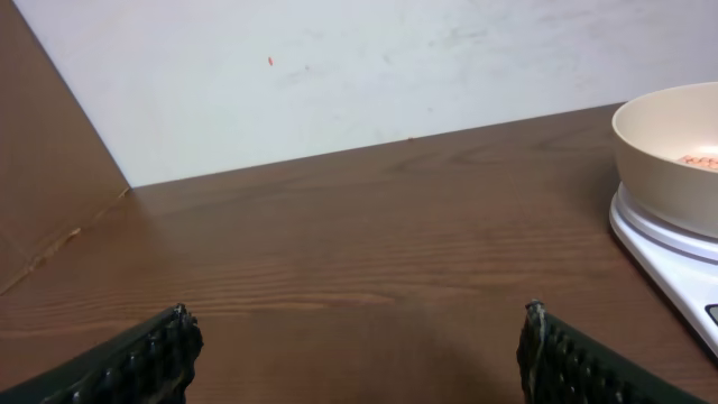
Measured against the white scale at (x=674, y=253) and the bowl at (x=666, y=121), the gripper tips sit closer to the white scale.
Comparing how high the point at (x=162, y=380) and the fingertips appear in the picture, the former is lower.
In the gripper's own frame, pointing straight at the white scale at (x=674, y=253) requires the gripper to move down.
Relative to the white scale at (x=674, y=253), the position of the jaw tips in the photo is lower.
